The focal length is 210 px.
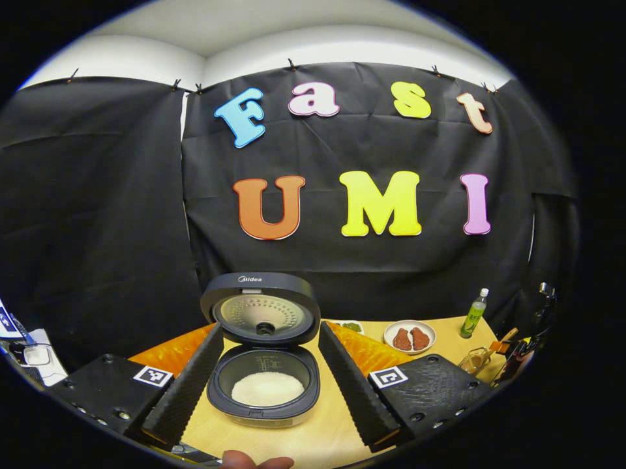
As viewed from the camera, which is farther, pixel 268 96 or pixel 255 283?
pixel 268 96

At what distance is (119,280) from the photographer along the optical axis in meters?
0.535

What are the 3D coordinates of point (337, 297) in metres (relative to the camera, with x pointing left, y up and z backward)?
(-0.113, -0.306, -0.861)

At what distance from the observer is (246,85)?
30.38 inches

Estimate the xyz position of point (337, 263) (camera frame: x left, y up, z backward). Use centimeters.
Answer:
(-10.4, -13.6, -85.8)

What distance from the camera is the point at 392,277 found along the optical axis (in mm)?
824

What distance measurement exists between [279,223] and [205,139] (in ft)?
2.066

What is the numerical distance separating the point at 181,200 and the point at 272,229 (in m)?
0.482

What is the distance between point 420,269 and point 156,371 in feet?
2.983

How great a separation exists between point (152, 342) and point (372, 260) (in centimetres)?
109.6

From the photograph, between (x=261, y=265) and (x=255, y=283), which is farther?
(x=261, y=265)

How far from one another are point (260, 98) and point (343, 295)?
1113 millimetres

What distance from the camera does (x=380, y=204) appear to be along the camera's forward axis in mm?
813

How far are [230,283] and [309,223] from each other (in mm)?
592

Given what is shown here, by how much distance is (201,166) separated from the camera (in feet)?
2.815

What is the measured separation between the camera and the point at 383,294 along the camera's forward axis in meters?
0.839

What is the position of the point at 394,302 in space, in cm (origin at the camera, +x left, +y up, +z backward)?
(-37.1, -33.6, -83.4)

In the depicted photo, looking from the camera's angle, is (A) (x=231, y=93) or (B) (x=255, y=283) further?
(A) (x=231, y=93)

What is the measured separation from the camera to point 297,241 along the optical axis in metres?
0.873

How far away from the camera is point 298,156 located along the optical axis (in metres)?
0.825

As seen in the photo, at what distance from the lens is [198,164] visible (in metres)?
0.855
